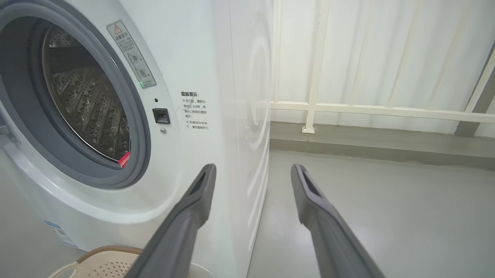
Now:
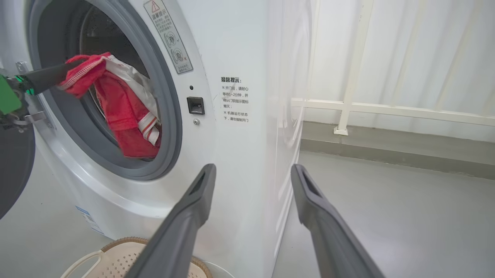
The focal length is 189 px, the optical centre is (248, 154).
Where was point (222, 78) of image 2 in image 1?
[182, 93]
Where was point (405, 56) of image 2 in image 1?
[360, 59]
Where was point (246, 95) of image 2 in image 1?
[203, 106]
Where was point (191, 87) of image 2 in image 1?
[155, 99]
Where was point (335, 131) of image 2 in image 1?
[303, 130]
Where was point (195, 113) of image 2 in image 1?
[161, 123]
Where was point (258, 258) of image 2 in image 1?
[231, 251]
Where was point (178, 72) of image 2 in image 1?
[142, 87]
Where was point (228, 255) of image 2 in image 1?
[203, 252]
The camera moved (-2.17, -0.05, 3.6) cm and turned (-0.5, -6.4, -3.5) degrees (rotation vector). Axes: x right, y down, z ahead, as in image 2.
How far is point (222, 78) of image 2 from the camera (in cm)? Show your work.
In image 1: (182, 93)
Lens distortion: small
Corrected for the turn = (182, 93) rotated by (0.5, 6.4, 3.5) degrees = (208, 90)
Parallax in x = 208 - 222 = -14 px
Pixels from centre = 208 - 248 = -40 px
Depth = (focal length · move right - pixels from centre · move ahead) / parallax = (189 · (-2.17) - (-40) · 3.6) / (-14) = (-410.13 - (-144)) / (-14) = -266.13 / (-14) = 19.0 cm
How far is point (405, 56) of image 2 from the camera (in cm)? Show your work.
In image 1: (360, 59)
Lens distortion: too large to triangulate
Depth by eye ≈ 88.4 cm
